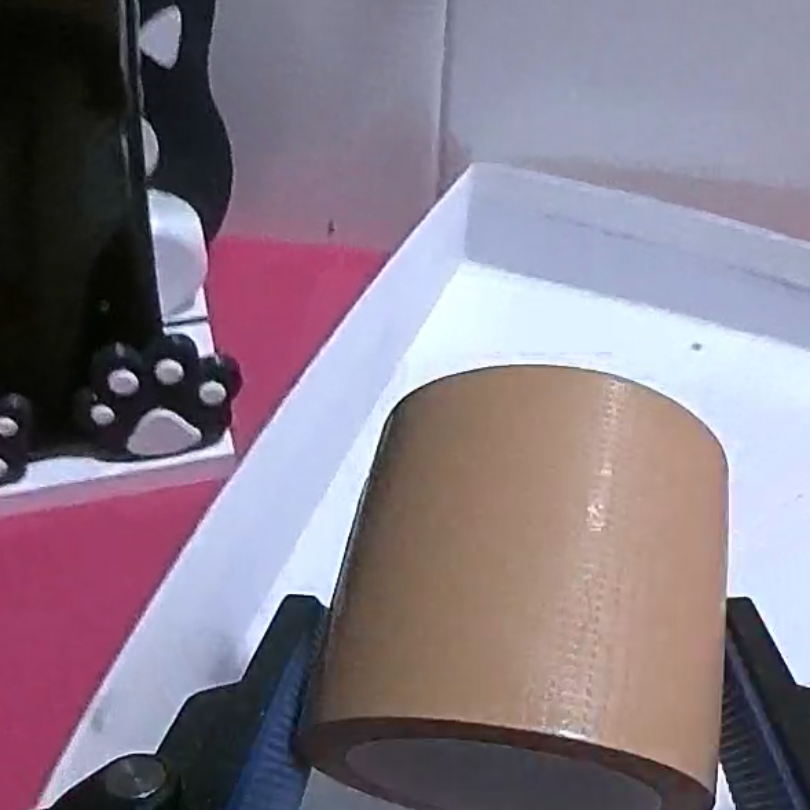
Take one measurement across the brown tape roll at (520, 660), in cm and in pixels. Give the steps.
True size ≈ 4.5 cm
Opposite edges: (340, 579), (722, 613)
Size in the image = sqrt((722 - 340)^2 + (613 - 579)^2) = 384 px
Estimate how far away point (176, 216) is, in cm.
25.9
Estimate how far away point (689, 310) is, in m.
0.318
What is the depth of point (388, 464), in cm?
10.7
